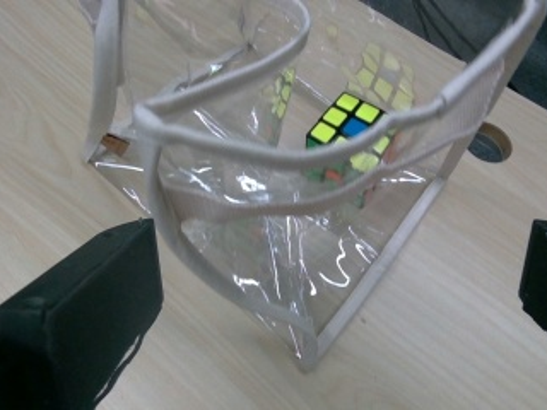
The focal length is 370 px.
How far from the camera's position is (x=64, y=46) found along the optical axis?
1.261 feet

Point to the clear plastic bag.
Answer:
(320, 255)

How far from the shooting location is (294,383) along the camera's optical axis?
0.246 m

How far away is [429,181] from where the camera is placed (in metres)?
0.317

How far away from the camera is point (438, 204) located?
310 mm

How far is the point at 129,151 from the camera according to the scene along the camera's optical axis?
328mm

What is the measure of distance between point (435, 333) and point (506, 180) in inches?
6.44

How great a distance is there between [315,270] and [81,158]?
217mm

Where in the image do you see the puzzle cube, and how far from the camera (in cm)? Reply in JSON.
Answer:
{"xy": [346, 123], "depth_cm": 20.2}

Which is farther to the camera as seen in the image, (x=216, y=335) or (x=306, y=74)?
(x=306, y=74)

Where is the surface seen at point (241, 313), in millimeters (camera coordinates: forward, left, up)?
(267, 22, -77)

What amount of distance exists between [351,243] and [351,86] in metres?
0.172

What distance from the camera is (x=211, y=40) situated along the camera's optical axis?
39.4cm

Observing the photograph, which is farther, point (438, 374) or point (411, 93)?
point (411, 93)

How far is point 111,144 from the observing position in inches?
12.89

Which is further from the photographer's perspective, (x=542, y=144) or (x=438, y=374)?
(x=542, y=144)

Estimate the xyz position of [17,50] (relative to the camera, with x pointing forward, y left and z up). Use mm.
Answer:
(381, 247, 151)

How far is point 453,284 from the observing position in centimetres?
27.8

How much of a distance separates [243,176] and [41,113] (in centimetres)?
19.3
